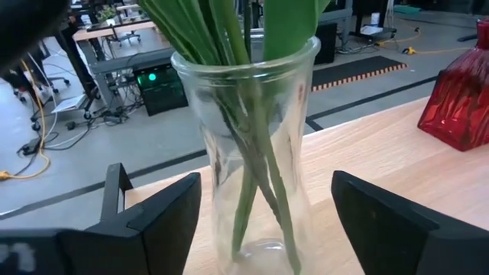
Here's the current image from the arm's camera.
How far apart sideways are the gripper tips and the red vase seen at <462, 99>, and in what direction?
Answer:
Right 7.6 inches.
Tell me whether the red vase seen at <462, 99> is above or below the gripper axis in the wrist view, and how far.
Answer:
Up 0.5 inches.
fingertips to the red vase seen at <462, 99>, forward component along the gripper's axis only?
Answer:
5.3 inches.
